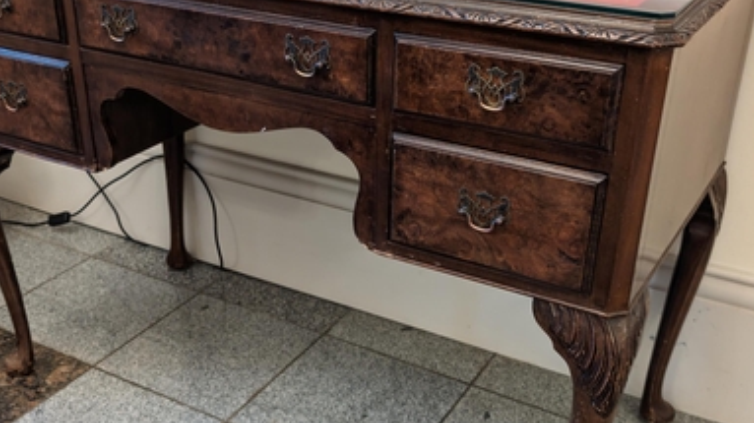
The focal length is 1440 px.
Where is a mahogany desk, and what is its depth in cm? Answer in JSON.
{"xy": [398, 79], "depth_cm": 187.6}
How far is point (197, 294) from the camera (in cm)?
291.8
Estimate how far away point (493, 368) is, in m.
2.639
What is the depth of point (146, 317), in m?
2.837
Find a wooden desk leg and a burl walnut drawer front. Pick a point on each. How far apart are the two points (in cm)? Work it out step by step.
Wooden desk leg: at (589, 422), depth: about 196.2 cm
Burl walnut drawer front: at (229, 42), depth: about 200.0 cm
Offset in the image plane: about 72.1 cm
Depth offset = 200.0 - 196.2 = 3.8 cm
Straight-line distance = sqrt(offset in the image plane^2 + depth offset^2) = sqrt(72.1^2 + 3.8^2) = 72.2 cm
